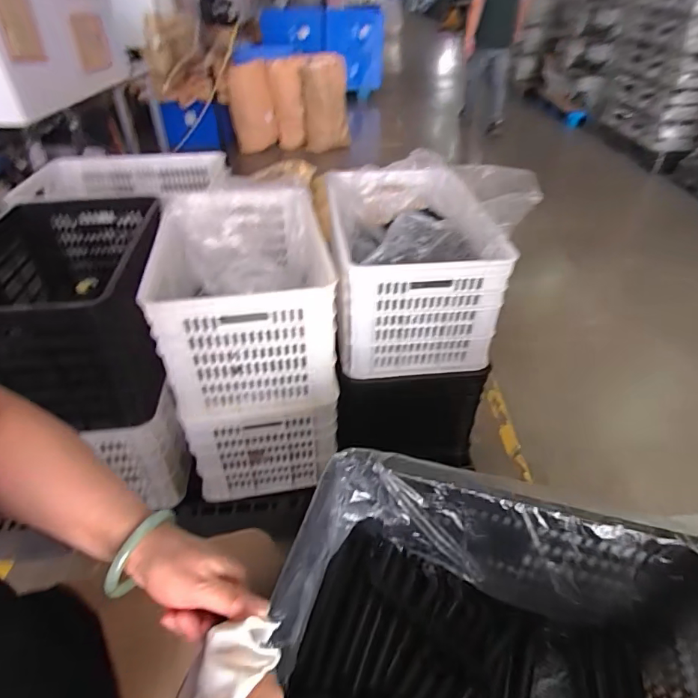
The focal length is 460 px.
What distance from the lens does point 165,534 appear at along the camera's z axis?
391mm

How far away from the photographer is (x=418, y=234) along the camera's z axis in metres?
0.949

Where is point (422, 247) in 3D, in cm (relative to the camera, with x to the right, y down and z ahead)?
(15.5, -21.3, 95.7)

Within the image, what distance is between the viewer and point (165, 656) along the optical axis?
515mm

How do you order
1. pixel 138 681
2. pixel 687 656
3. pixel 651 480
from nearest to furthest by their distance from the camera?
pixel 138 681, pixel 687 656, pixel 651 480

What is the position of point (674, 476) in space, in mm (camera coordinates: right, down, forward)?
(994, 390, 1390)

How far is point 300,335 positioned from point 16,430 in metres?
0.529

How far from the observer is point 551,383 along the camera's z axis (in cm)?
182.3

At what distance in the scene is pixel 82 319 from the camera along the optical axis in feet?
2.622

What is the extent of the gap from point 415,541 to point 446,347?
17.69 inches

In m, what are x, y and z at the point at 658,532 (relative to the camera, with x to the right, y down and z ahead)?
(0.410, 0.243, 0.603)

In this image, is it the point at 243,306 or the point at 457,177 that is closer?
the point at 243,306

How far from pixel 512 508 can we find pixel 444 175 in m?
0.920

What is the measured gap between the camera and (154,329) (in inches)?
32.86

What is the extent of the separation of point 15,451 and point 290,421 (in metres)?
0.657

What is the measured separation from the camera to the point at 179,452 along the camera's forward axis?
1.125 metres

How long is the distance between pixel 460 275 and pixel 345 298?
23.9 cm

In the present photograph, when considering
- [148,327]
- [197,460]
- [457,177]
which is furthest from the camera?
[457,177]

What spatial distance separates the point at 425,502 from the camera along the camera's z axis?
679 millimetres

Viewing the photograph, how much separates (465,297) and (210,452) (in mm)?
667

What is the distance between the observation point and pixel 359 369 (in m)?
1.058

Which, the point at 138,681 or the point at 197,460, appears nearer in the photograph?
the point at 138,681

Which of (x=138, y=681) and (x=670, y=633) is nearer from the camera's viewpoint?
(x=138, y=681)
